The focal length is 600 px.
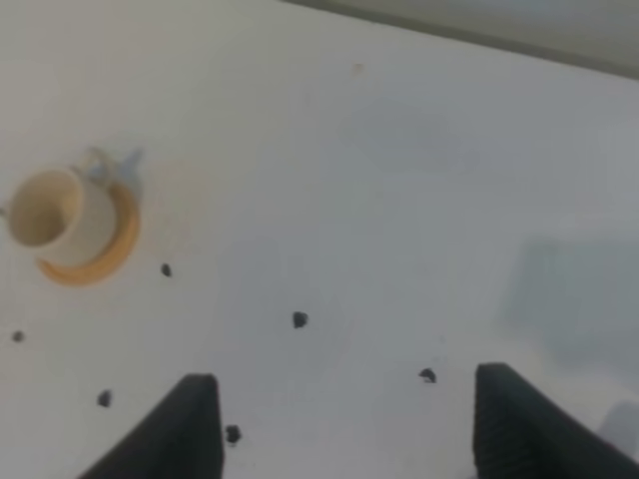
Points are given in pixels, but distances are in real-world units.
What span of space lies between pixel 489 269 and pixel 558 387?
0.067 meters

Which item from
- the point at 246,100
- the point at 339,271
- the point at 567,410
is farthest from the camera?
the point at 246,100

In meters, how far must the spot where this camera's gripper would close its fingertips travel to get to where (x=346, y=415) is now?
0.203

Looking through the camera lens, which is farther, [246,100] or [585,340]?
[246,100]

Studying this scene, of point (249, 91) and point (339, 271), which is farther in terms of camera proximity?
point (249, 91)

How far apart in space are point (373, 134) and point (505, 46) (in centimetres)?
11.0

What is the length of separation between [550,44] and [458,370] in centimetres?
21.3

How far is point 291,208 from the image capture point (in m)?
0.361

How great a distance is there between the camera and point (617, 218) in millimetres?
315

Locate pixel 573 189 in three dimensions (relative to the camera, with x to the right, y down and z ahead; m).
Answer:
(0.137, -0.029, 0.324)

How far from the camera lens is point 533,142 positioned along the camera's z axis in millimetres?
338

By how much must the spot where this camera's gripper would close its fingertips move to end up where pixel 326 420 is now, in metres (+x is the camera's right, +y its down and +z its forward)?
(0.000, 0.062, 0.195)

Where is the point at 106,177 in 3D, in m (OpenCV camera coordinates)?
(-0.131, -0.041, 0.376)

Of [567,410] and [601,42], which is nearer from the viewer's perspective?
[567,410]

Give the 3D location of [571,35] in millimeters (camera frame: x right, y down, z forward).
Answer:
(153, -125, 366)

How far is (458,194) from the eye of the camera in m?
0.339

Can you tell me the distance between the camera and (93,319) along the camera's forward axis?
368 millimetres

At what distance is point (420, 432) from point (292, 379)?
0.239 feet

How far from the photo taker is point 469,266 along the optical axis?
0.324 meters

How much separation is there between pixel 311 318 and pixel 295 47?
0.182 meters

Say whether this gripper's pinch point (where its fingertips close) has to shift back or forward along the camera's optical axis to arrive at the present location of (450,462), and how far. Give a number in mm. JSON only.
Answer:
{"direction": "forward", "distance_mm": 175}

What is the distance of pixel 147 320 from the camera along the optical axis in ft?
1.180

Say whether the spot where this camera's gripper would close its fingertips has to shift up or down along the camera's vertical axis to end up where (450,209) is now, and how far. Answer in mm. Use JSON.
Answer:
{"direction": "up", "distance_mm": 50}

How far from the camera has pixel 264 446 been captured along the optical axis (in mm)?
319

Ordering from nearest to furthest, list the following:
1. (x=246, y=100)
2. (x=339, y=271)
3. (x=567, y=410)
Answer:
1. (x=567, y=410)
2. (x=339, y=271)
3. (x=246, y=100)

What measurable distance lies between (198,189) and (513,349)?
8.21 inches

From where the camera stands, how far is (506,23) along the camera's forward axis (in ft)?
1.254
